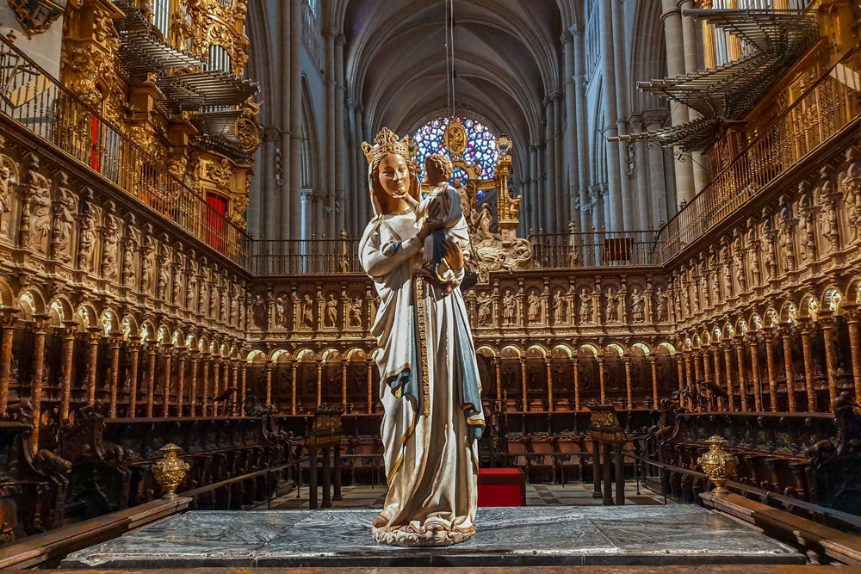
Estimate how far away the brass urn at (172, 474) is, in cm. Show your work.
Edge pixels: (172, 443), (165, 498)
Actual span ≈ 37.5 cm
Span in the image = √((172 - 165)² + (498 - 443)²) = 55 px
Focal length ≈ 720 px
Depth = focal length × actual span / span in the image = 720 × 37.5 / 55 = 490.9 cm
